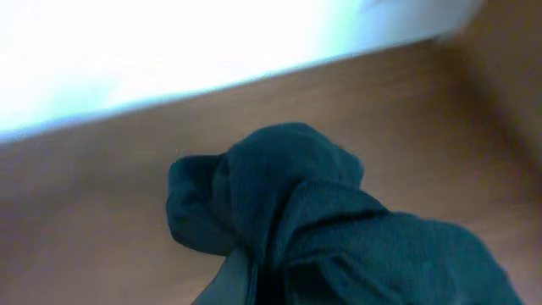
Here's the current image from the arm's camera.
Prompt: Is it the point at (x=450, y=69) or the dark fabric at (x=339, y=229) that's farther from the camera?
Response: the point at (x=450, y=69)

Prompt: What's the depth to the point at (x=521, y=174) (cm)? No need to be exact.
Response: 51 centimeters

Prompt: What's the depth to the point at (x=468, y=206) (cm)? No need to be exact.
Response: 49 centimeters

Prompt: What depth would a depth sensor at the camera report for the point at (x=410, y=30) (cm)? No need to be exact.
Response: 64 centimeters

Prompt: Work out how far the point at (x=98, y=23) is from the camera's viewpoint. Measure in cm. No need to be exact.
Response: 43 centimeters

